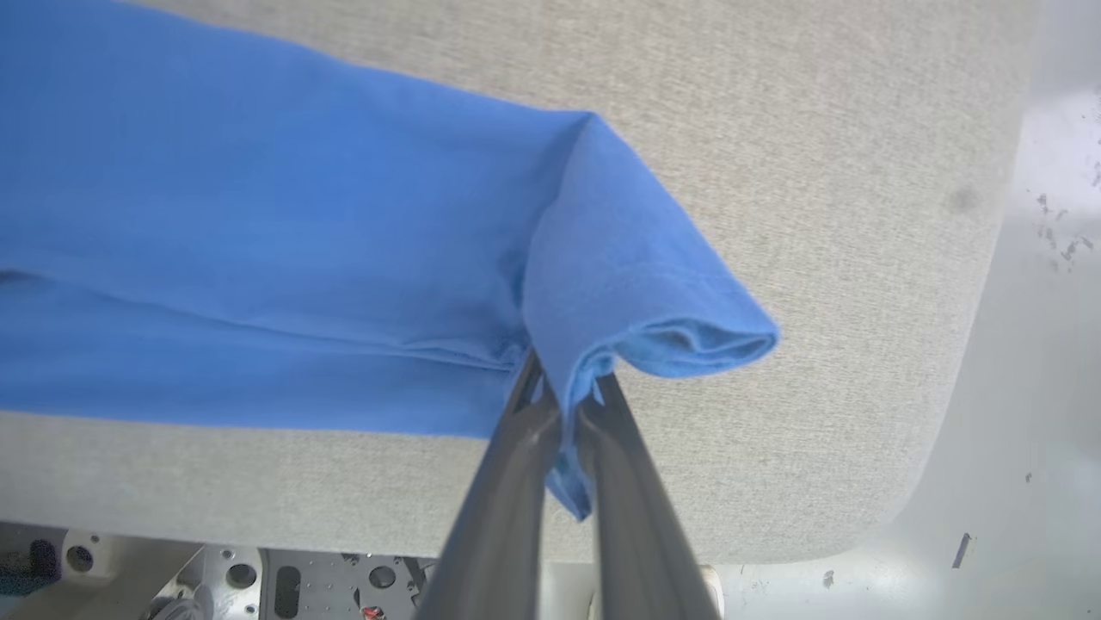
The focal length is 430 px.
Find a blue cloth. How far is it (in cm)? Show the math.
Pixel: (307, 229)
Endpoints: (377, 431), (392, 73)
Size in the image = sqrt((392 - 377)**2 + (431 - 73)**2) = 358 px
Actual size ~ 13.4 cm
Distance = focal length * actual size / size in the image = 430 * 13.4 / 358 = 16.1 cm
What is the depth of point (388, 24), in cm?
15.2
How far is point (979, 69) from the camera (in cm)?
21.9
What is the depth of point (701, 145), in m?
0.184
